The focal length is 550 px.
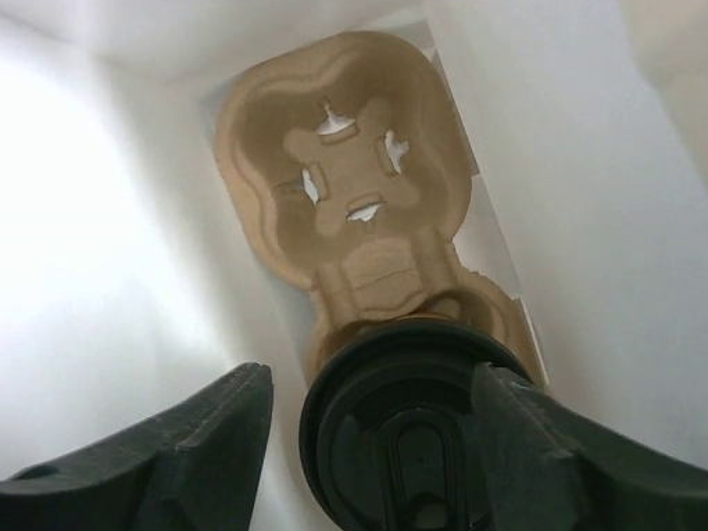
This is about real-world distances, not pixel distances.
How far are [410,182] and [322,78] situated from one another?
0.159 feet

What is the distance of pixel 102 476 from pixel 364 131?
0.155 metres

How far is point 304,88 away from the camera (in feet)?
0.651

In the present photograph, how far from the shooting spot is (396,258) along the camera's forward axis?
0.641 ft

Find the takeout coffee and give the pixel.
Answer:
[413,442]

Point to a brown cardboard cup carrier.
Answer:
(343,165)

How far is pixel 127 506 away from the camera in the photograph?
3.28 inches

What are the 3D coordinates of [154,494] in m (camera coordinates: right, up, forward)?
(-0.033, -0.038, 0.090)

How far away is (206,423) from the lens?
111mm

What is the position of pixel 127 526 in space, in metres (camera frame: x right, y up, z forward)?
(-0.035, -0.040, 0.083)

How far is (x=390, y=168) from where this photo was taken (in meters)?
0.204

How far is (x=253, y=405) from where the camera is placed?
133 mm

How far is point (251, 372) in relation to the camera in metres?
0.143

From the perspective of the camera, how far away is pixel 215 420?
0.114 m
